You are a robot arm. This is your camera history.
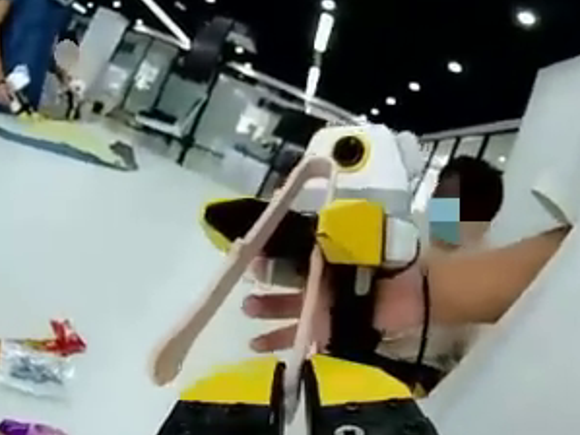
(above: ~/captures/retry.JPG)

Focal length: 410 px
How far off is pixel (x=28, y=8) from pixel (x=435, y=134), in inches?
About 207.5 inches.
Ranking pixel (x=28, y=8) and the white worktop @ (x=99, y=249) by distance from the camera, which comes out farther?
Farther: pixel (x=28, y=8)
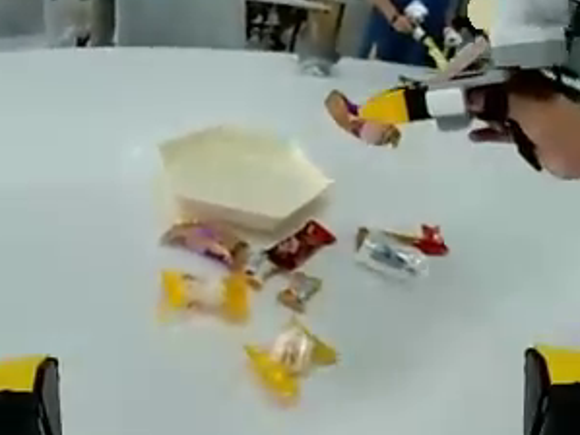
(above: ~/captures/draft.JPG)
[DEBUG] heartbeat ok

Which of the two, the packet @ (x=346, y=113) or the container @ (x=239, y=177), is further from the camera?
the container
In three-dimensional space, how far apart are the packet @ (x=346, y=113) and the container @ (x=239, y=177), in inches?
Best guess: 7.8 inches.
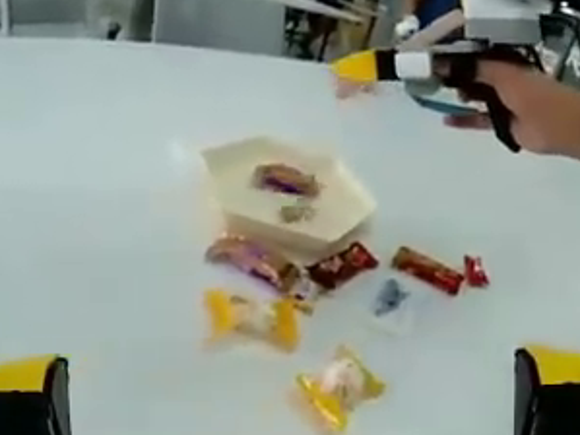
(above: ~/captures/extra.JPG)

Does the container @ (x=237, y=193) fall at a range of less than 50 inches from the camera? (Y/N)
Y.
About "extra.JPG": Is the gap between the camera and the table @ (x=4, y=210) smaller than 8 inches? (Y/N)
N.
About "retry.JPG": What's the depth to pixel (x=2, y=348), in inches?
11.7 inches.
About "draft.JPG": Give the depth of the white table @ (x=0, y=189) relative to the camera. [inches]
Its depth is about 15.6 inches.
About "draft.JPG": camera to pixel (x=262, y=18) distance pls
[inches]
165.9 inches or so.
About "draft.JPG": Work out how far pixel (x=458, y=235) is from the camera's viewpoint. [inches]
The depth is 20.4 inches.
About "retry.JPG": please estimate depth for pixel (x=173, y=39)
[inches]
It's about 214.9 inches away.
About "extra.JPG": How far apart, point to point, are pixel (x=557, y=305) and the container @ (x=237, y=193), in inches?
Best guess: 17.4 inches.
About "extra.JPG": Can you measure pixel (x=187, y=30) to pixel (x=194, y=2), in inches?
approx 3.3 inches
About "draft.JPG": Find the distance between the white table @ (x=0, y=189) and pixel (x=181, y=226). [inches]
About 9.1 inches, straight-line.
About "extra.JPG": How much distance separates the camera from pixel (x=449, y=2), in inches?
53.5 inches, roughly.
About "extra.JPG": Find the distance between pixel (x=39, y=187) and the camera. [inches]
15.4 inches.
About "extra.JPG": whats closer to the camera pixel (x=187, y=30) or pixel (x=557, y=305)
It's pixel (x=557, y=305).
